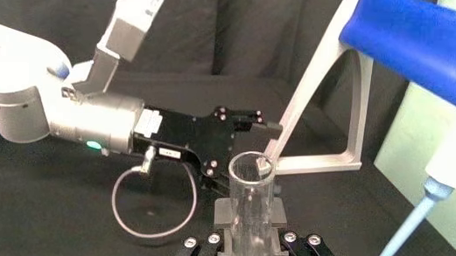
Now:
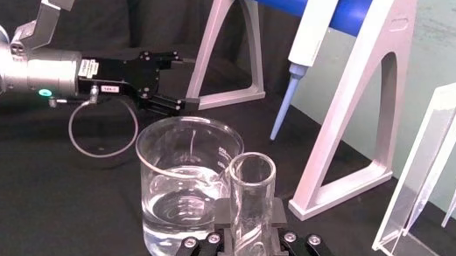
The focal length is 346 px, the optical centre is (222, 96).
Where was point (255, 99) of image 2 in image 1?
[346, 169]
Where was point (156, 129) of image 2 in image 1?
hidden
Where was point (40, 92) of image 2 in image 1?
[88, 143]
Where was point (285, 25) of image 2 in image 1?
[394, 73]
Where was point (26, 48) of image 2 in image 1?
[78, 93]
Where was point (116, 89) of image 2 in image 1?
[178, 155]
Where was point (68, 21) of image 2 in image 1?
[151, 39]
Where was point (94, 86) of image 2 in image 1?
[151, 148]
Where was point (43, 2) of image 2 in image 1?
[99, 46]
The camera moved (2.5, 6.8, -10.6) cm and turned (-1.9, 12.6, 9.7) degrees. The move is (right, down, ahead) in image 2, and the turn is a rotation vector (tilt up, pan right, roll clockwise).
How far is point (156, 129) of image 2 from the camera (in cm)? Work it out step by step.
In image 1: hidden, so can't triangulate
Estimated depth ≈ 32.7 cm
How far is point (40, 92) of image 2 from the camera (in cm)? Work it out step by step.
In image 1: (88, 143)
Lens distortion: small
Without the rotation = (88, 143) rotated by (1.9, -12.6, -9.7) degrees = (3, 167)
Shift in y = 167 - 92 = 75 px
Pixels from centre = 167 - 96 = 71 px
Depth = (focal length · move down - pixels from centre · move ahead) / shift = (346 · 6.8 - 71 · (-10.6)) / 75 = (2352.8 - (-752.6)) / 75 = 3105.4 / 75 = 41.4 cm
